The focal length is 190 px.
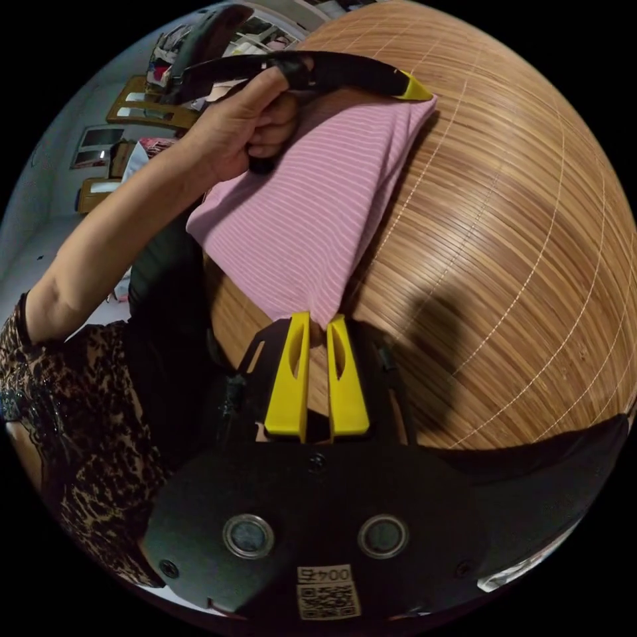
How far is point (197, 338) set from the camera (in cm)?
43.2

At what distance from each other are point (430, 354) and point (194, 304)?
0.51 meters

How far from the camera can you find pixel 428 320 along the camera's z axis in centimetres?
16.2

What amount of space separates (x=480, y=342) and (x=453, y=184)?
0.15 meters

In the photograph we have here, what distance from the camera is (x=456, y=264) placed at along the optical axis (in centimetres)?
13.7

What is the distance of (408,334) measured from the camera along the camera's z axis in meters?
0.18

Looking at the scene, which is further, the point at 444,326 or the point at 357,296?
the point at 357,296

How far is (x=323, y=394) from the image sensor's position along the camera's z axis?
25.1cm

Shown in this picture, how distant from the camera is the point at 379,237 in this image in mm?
174

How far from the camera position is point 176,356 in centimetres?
37.0

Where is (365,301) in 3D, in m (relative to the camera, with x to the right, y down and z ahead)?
(0.049, -0.024, 0.196)

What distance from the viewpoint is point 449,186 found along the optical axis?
12.1 cm

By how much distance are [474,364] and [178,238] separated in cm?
59.8

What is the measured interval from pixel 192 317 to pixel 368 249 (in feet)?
1.49

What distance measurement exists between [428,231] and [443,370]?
137mm

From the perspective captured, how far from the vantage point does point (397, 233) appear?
16.2cm

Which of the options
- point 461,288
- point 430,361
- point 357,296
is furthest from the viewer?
point 357,296

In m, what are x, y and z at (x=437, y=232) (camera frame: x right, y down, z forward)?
(0.109, -0.085, 0.140)

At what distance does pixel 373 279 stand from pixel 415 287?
0.145 feet

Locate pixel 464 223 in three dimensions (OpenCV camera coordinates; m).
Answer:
(0.131, -0.090, 0.124)

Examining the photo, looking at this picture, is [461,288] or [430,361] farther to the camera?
[430,361]

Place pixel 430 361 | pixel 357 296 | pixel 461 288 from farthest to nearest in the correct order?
pixel 357 296 > pixel 430 361 > pixel 461 288

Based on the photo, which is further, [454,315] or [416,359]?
[416,359]
